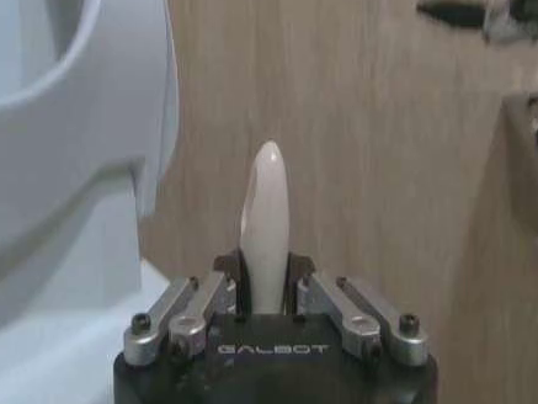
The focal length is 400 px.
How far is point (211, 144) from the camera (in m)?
0.662
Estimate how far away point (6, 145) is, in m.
0.215
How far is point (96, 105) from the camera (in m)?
0.285
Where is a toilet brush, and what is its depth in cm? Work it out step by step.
Pixel: (265, 206)
Opposite edges: (241, 226), (290, 228)
Span in pixels = sqrt((290 - 241)**2 + (228 - 226)**2) = 49 px
True span ~ 2.4 cm
Depth = focal length * true span / span in pixels = 400 * 2.4 / 49 = 19.6 cm
